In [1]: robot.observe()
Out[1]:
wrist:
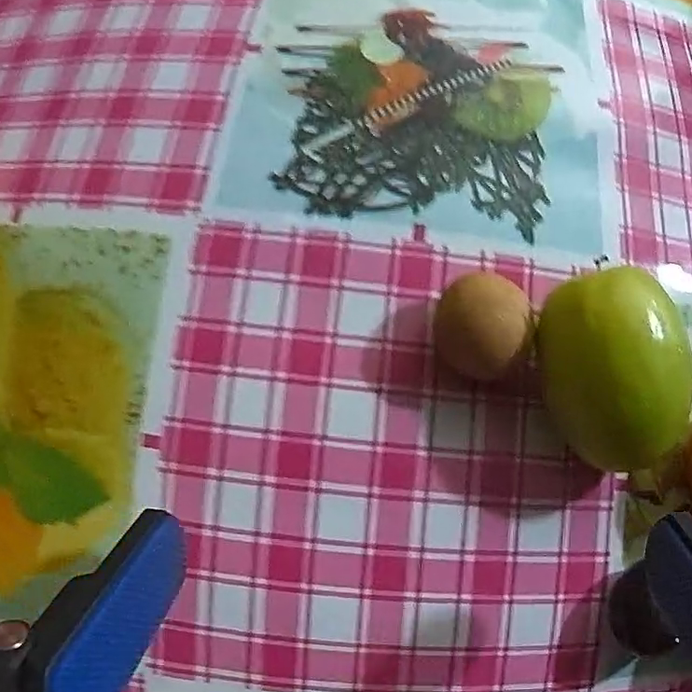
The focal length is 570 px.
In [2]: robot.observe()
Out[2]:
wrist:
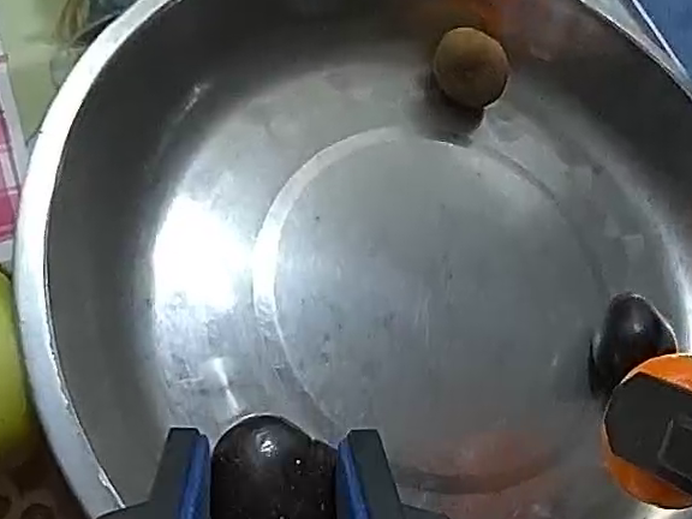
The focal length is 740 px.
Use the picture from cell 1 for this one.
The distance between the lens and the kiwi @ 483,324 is 13 centimeters.
